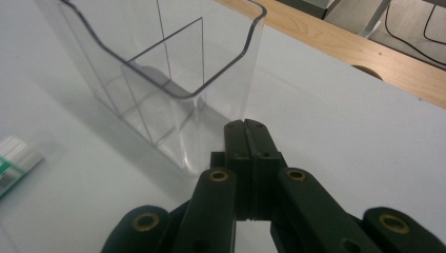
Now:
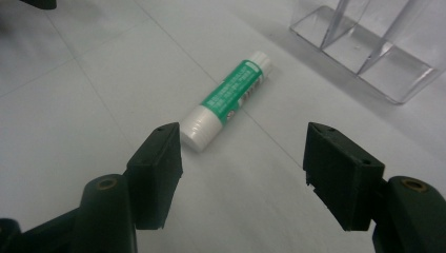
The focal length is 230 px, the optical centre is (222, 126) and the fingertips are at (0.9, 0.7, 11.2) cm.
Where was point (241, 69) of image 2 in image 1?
out of view
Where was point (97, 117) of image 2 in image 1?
out of view
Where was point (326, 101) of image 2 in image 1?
[111, 184]
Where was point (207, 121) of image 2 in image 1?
out of view
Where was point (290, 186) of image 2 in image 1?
out of view
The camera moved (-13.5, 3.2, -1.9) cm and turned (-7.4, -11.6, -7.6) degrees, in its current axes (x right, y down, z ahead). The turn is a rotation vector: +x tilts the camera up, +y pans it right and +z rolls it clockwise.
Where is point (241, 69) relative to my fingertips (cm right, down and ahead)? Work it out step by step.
Match in image 1: out of view, so can't triangulate
Depth ≈ 18.2 cm
Right of the camera = (x - centre x) * depth / focal length = (241 - 222) * 18.2 / 230 = 1.5 cm
Down from the camera = (y - centre y) * depth / focal length = (69 - 126) * 18.2 / 230 = -4.5 cm
Offset = (right, down, depth) - fingertips = (1.5, -4.5, 18.2) - (0.9, 0.7, 11.2) = (0.6, -5.2, 7.0) cm
Between the fingers? no
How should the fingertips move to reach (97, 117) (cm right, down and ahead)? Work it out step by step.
Match in image 1: out of view, so can't triangulate
Depth ≈ 20.0 cm
Right of the camera = (x - centre x) * depth / focal length = (97 - 222) * 20.0 / 230 = -10.9 cm
Down from the camera = (y - centre y) * depth / focal length = (117 - 126) * 20.0 / 230 = -0.8 cm
Offset = (right, down, depth) - fingertips = (-10.9, -0.8, 20.0) - (0.9, 0.7, 11.2) = (-11.8, -1.5, 8.8) cm
Between the fingers? no
